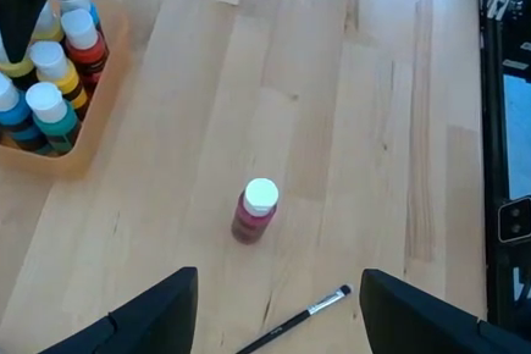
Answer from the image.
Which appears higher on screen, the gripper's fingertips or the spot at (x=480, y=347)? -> the gripper's fingertips
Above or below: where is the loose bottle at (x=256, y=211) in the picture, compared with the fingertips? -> above
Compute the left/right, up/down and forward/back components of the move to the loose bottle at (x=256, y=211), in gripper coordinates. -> right: 0.1 cm, down: 5.1 cm, forward: 20.8 cm
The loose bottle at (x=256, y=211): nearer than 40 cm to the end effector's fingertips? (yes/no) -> yes
